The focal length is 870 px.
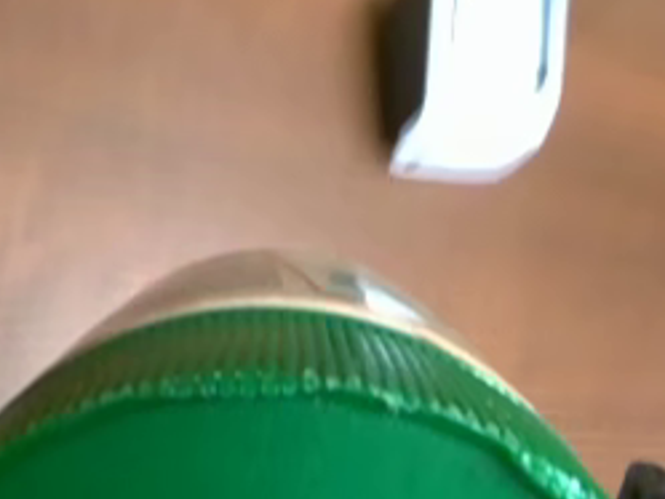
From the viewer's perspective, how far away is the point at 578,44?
0.627 meters

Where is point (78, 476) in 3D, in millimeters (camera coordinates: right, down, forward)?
(-20, 18, 67)

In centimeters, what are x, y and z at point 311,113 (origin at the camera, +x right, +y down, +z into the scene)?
(-1.4, -8.1, 51.2)

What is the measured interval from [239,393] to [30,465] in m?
0.017

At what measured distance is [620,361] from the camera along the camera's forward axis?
572 millimetres

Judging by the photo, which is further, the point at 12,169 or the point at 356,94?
the point at 356,94

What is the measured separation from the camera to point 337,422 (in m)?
0.070

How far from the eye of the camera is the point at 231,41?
500 mm

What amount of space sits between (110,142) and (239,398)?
403 mm

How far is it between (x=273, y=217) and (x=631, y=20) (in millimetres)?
331

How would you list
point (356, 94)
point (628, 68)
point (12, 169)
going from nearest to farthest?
point (12, 169), point (356, 94), point (628, 68)

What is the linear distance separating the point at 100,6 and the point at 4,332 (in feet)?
0.617

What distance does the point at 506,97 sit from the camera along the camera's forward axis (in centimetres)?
49.5

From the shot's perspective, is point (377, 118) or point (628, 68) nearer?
point (377, 118)

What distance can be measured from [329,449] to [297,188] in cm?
43.1

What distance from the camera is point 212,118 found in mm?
482

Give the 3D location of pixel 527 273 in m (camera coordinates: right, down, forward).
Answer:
(0.119, 0.014, 0.555)

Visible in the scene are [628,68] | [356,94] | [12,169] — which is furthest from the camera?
[628,68]

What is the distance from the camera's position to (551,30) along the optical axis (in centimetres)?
50.9

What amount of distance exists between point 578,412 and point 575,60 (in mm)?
244

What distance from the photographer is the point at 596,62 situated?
63.0 centimetres

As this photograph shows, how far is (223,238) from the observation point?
467mm
